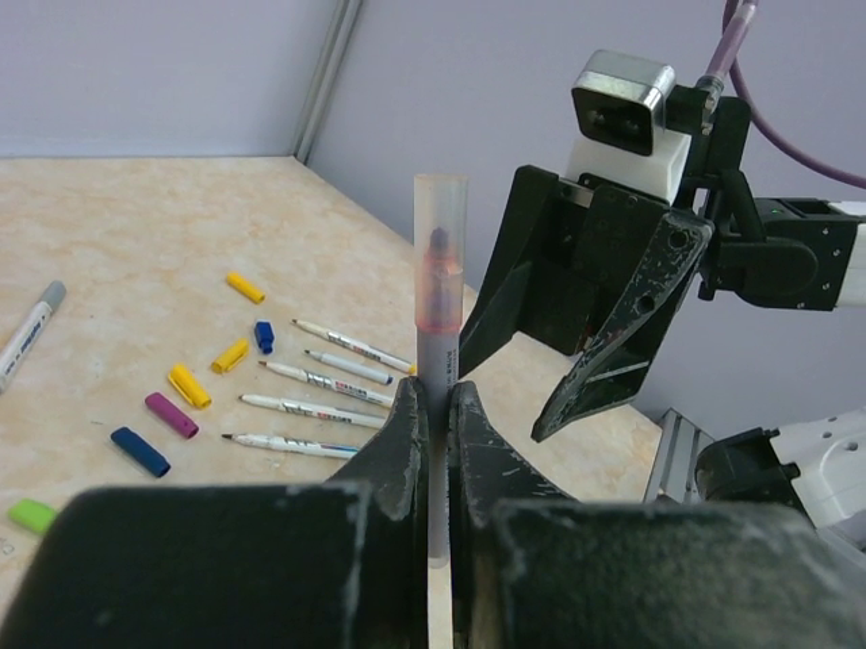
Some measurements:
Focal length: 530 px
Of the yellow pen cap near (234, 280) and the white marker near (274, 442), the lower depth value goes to the white marker.
